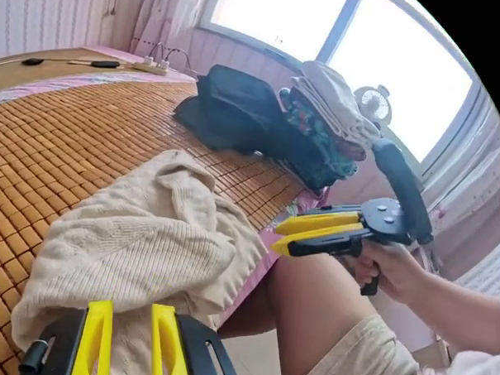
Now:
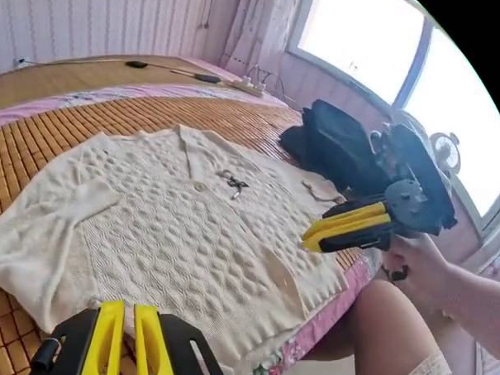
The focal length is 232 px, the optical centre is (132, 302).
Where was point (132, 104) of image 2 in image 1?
[11, 107]
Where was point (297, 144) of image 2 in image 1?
[191, 115]
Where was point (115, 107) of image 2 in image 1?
out of view
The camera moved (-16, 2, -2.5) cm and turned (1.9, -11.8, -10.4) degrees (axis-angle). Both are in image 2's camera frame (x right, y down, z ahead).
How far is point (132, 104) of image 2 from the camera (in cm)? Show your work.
In image 1: (11, 107)
Lens distortion: too large to triangulate
Depth: about 63.5 cm
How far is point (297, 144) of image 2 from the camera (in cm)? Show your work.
In image 1: (191, 115)
Lens distortion: too large to triangulate
Depth: about 58.0 cm
